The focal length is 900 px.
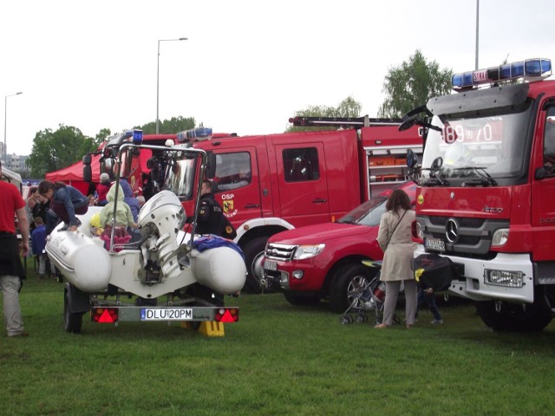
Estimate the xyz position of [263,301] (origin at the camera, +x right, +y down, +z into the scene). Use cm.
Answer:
(-24, 158, 1531)

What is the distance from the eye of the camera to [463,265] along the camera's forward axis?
9.86m

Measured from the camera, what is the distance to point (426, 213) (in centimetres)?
1077

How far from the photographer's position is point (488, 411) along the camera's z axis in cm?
702

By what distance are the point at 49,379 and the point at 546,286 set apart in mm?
4991

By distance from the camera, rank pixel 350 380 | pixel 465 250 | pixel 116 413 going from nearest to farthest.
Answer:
pixel 116 413
pixel 350 380
pixel 465 250

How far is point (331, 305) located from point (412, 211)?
2.46 m

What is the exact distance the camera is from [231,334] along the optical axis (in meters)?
11.3

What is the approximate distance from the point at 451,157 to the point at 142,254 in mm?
3783

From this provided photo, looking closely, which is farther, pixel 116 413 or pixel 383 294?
pixel 383 294

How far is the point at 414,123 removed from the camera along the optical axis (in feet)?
37.1

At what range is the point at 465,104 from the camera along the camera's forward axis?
10.3 m

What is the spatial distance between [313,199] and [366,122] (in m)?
2.09

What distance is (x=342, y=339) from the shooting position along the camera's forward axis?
10695mm

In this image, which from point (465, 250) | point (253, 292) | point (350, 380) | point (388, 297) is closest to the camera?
point (350, 380)

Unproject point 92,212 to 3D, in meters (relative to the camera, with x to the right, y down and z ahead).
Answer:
(-2.94, 0.08, 14.34)

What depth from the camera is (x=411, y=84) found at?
6041 centimetres

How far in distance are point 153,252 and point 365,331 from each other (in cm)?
286

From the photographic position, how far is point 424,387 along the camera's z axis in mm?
7887

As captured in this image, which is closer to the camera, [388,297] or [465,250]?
[465,250]

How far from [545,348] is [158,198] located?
4.81 metres

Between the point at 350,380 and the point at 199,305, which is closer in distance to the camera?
the point at 350,380

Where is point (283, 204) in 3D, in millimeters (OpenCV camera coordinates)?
(102, -71, 16422)
